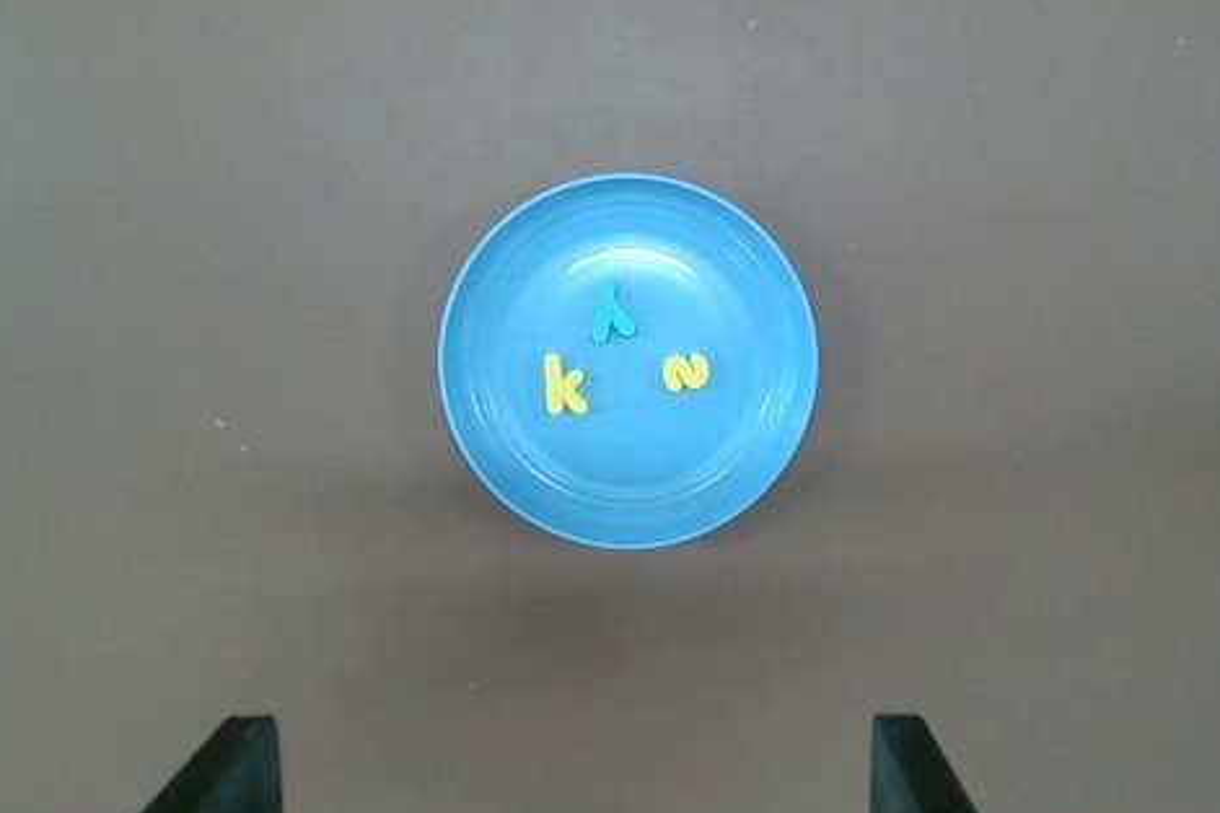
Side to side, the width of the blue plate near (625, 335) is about 19.8 cm.
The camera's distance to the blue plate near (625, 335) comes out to 53.8 cm.
